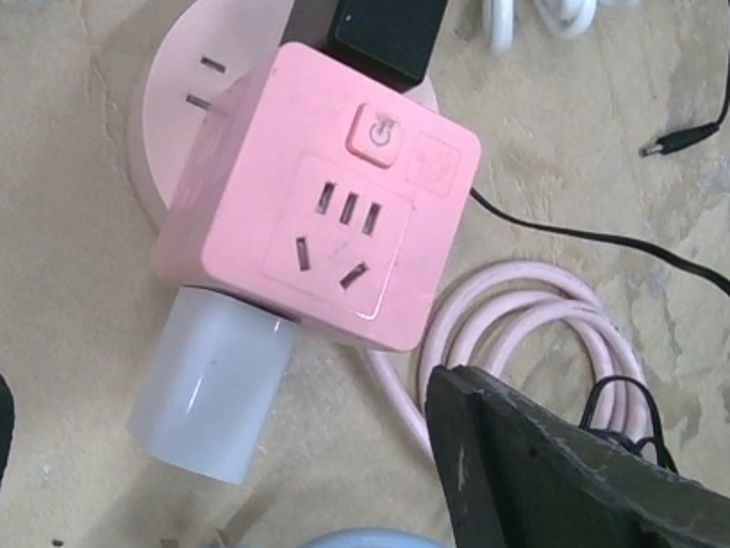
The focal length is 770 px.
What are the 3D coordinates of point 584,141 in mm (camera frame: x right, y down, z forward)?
(88, -54, 324)

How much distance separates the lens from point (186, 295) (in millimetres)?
192

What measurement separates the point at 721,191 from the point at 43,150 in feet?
0.941

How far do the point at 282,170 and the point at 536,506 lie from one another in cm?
9.7

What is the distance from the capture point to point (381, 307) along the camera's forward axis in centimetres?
18.4

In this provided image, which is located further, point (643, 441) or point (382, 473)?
point (643, 441)

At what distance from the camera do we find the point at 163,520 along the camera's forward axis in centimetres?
24.6

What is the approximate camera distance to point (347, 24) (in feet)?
0.643

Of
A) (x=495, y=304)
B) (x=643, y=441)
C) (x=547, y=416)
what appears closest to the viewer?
(x=547, y=416)

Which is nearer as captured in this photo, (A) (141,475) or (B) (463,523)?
(B) (463,523)

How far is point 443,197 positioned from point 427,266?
0.058 ft

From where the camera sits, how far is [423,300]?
0.189m

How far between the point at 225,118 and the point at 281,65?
30 mm

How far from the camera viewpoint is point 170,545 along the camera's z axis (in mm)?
247

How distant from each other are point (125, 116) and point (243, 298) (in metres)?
0.097

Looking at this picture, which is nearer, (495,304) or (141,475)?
(141,475)

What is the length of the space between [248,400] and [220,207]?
0.049 m

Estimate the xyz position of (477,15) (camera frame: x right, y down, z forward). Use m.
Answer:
(0.043, -0.101, 0.301)

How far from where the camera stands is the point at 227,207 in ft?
0.548

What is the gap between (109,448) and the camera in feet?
0.782

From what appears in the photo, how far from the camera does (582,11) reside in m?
0.281

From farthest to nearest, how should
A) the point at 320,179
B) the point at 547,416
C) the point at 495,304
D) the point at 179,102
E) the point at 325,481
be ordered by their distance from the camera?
the point at 495,304 > the point at 325,481 > the point at 179,102 > the point at 320,179 > the point at 547,416

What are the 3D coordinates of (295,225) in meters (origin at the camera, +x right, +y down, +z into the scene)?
(-0.016, -0.011, 0.174)
